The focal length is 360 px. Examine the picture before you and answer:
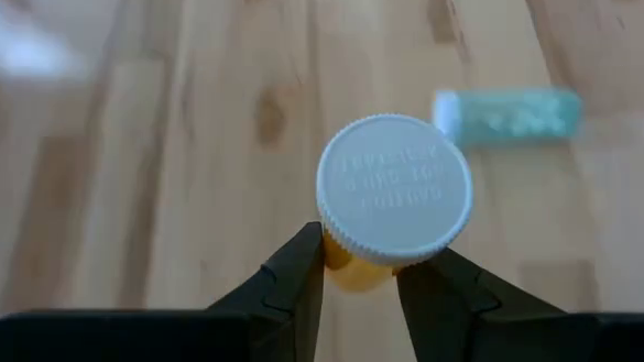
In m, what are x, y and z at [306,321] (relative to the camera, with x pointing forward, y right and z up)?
(0.068, -0.003, -0.027)

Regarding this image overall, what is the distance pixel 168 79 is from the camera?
0.757ft

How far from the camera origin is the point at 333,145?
67mm

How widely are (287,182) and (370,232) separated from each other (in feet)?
0.438

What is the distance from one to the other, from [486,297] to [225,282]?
143mm

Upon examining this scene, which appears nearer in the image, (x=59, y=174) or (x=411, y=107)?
(x=411, y=107)

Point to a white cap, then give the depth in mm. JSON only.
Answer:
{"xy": [394, 189], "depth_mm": 64}

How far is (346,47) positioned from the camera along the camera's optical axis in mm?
215

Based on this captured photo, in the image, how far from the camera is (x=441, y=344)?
71 millimetres

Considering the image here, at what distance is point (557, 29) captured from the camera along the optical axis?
195mm

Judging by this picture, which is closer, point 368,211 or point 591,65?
point 368,211

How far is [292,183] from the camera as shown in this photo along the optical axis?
0.191 metres

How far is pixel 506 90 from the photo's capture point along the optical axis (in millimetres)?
187

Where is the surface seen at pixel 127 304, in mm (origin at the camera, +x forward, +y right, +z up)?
(184, -99, -63)

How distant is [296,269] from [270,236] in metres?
0.112

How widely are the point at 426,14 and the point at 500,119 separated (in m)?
0.090

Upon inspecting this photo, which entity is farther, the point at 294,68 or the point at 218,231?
the point at 294,68

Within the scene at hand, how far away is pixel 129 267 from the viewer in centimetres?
19.1
